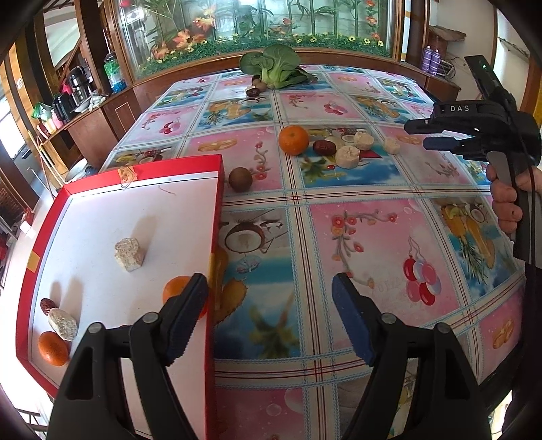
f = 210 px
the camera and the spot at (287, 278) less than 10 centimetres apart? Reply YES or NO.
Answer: NO
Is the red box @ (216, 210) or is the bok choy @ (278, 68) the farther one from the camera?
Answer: The farther one is the bok choy.
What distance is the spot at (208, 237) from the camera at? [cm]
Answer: That's 16.2 centimetres.
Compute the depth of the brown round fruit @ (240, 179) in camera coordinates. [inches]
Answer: Maybe 7.1 inches.
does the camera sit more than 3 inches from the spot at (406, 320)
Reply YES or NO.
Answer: YES
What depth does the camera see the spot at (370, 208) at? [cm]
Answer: The camera is 17.3 centimetres from the spot at (370, 208).
